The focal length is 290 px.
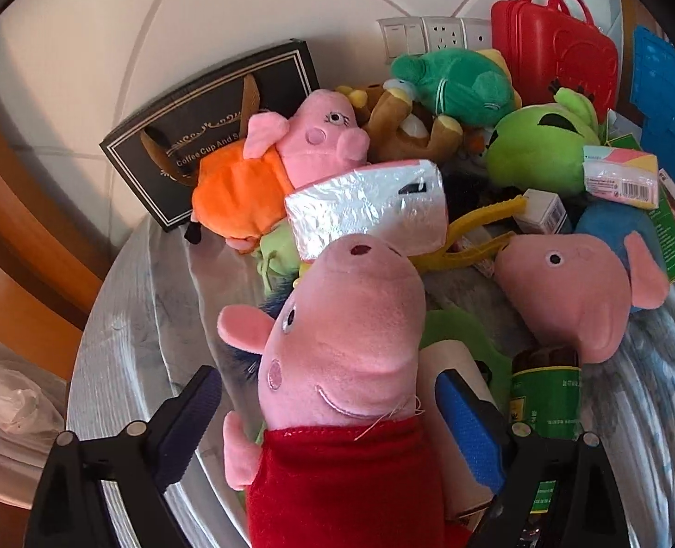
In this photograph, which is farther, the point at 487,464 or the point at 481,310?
the point at 481,310

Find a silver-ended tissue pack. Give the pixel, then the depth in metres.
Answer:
(366,210), 0.143 metres

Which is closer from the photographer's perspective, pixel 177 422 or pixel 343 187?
pixel 177 422

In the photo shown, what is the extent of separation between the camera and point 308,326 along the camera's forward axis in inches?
4.08

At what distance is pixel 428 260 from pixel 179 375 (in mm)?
221

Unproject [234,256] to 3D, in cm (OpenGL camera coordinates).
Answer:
(-11.2, 2.0, -29.5)

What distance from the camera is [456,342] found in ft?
0.52

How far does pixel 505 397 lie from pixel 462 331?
0.06 metres

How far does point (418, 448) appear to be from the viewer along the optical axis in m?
0.09

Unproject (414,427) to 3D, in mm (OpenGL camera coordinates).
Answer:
(32, -61, -99)

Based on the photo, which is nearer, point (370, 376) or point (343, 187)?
point (370, 376)

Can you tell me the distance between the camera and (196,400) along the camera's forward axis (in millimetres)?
83

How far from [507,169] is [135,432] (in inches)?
12.74

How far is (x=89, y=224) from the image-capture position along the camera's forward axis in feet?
1.27

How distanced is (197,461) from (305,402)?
14.6 centimetres

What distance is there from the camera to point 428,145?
26.1 centimetres

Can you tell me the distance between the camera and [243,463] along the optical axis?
0.323 ft

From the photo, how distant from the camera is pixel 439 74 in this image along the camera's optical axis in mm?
228
